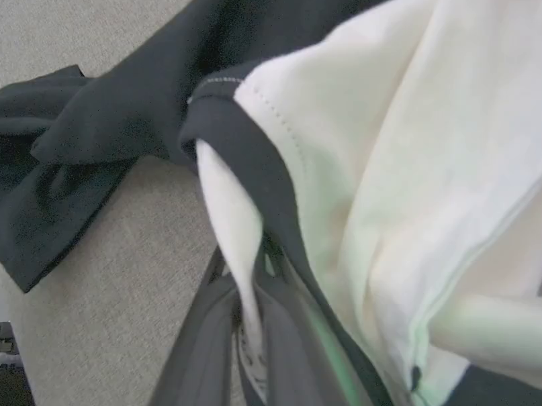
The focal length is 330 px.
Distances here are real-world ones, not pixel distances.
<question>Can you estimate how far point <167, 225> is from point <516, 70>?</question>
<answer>It comes to 0.163 m.</answer>
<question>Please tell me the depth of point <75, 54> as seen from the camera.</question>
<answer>Estimated at 0.204 m.</answer>
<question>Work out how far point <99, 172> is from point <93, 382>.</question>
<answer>roughly 0.106 m</answer>
